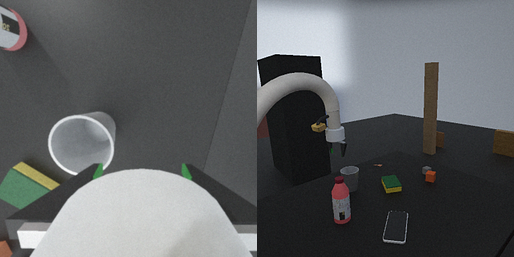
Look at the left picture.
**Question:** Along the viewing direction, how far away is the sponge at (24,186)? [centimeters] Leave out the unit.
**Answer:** 30.5

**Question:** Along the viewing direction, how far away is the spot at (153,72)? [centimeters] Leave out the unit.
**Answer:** 25.9

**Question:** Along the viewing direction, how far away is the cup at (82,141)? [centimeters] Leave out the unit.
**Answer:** 27.4

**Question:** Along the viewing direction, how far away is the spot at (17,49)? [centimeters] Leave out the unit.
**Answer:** 26.8

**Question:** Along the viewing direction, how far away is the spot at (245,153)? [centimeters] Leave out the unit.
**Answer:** 106.4

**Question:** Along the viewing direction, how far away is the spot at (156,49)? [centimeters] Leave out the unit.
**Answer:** 24.9

